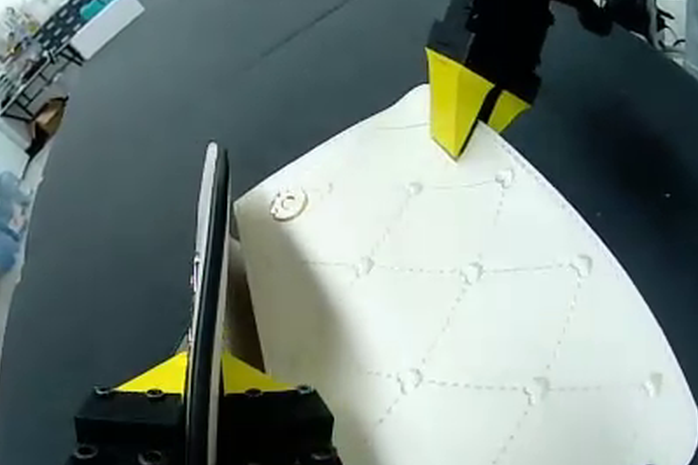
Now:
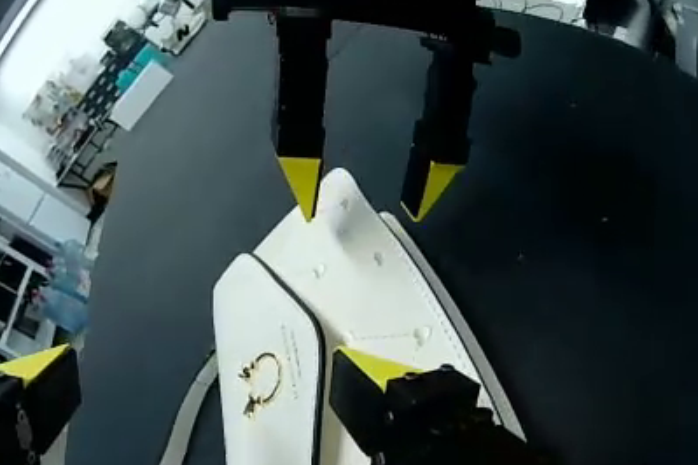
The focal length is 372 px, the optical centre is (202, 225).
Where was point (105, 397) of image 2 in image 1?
[45, 341]
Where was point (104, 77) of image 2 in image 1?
[65, 10]
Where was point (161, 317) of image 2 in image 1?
[124, 246]
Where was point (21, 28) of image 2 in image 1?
out of view
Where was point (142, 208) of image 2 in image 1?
[100, 129]
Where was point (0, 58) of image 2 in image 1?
out of view
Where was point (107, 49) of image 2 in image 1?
out of view
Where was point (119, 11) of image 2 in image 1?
out of view
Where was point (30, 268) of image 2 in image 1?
out of view
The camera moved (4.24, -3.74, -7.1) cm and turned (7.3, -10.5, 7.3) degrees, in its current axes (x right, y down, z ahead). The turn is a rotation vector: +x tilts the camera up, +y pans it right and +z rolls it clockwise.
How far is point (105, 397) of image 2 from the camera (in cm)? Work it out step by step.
Same point in image 1: (45, 341)
Lens distortion: too large to triangulate
Depth ≈ 41.8 cm
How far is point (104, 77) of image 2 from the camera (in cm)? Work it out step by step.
Same point in image 1: (65, 10)
Lens distortion: too large to triangulate
Depth ≈ 490.1 cm
